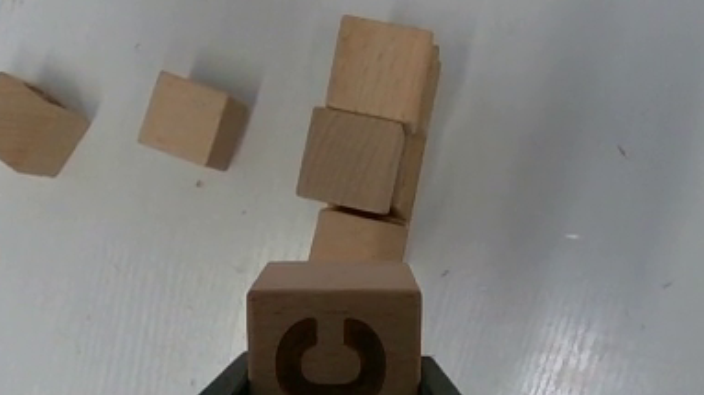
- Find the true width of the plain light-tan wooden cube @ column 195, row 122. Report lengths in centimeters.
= 3.8
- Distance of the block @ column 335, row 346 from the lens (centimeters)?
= 12.8
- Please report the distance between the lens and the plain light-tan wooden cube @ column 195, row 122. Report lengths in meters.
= 0.279
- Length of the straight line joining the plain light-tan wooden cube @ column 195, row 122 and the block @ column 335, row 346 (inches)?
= 7.0
